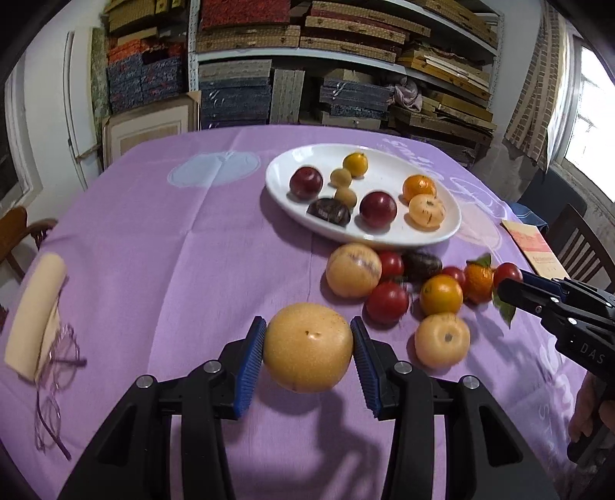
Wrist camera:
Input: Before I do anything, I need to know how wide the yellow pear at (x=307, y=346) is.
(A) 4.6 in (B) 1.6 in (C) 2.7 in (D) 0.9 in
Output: B
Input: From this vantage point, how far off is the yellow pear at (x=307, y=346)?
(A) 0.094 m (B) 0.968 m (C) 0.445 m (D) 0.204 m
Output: A
